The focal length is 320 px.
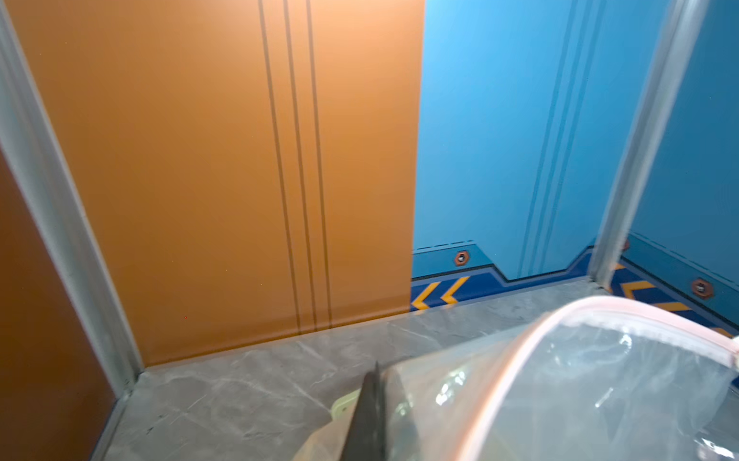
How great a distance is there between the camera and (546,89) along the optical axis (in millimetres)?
658

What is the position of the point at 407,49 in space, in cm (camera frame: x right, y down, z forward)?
(7.0, -30.8, 55.6)

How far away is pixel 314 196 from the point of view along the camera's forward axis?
64.1 cm

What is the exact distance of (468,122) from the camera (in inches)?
25.63

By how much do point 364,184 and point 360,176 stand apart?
20mm

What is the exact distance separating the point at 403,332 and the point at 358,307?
0.405ft

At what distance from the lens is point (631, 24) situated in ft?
2.076

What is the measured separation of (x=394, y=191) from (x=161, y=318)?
52.6cm

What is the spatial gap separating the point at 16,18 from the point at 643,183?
4.025 feet

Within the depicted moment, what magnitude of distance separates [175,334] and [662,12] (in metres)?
1.221

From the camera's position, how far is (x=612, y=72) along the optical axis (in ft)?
2.215

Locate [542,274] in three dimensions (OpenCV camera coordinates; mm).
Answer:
(497, 115, 910)

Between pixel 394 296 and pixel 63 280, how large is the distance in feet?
2.028

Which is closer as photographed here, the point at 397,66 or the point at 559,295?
the point at 397,66

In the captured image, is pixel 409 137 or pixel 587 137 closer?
pixel 409 137

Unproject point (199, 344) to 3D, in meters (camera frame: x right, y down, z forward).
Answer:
(-0.363, 0.225, 0.728)

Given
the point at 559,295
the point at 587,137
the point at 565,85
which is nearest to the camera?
the point at 565,85

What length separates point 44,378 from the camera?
1.667ft

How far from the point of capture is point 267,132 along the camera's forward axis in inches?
22.22

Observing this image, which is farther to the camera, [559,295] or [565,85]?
[559,295]

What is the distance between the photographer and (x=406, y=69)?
570mm

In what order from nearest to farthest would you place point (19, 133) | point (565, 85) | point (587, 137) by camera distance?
1. point (19, 133)
2. point (565, 85)
3. point (587, 137)

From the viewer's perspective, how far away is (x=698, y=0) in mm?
594
